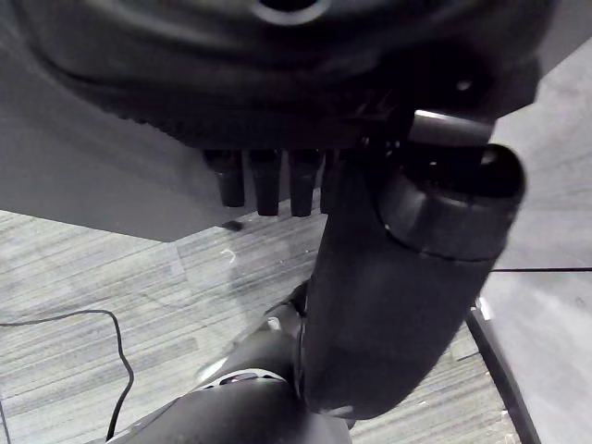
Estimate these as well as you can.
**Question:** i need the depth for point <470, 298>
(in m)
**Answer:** 0.065 m

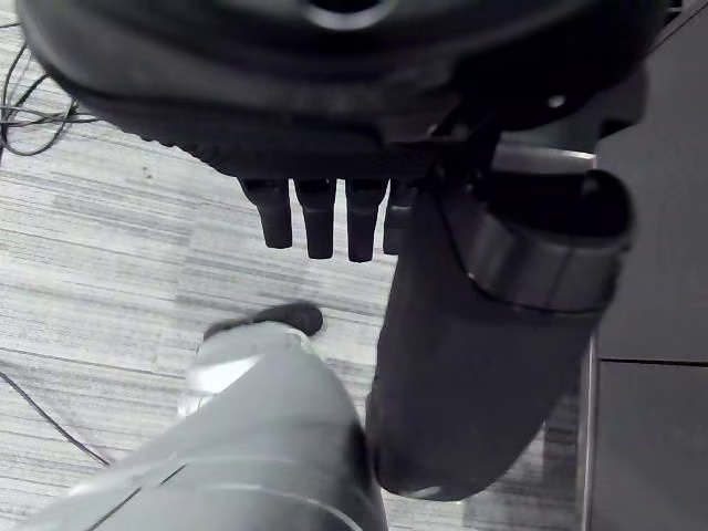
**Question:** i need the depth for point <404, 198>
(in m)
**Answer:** 0.097 m

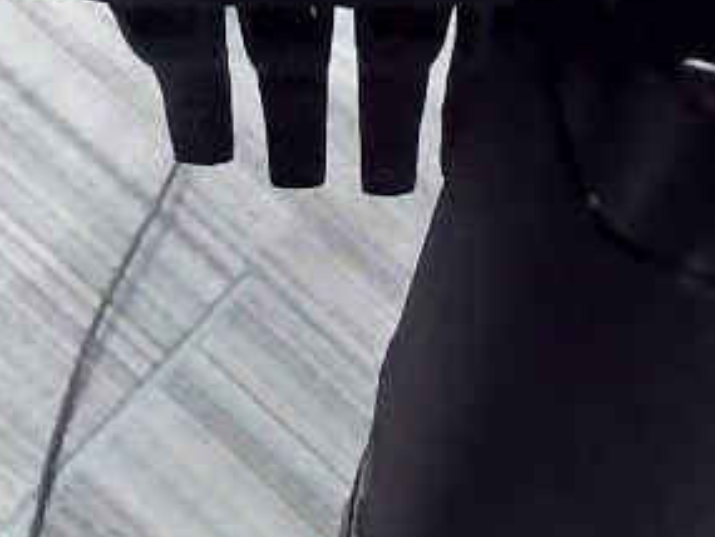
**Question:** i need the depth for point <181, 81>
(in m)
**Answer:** 0.123 m

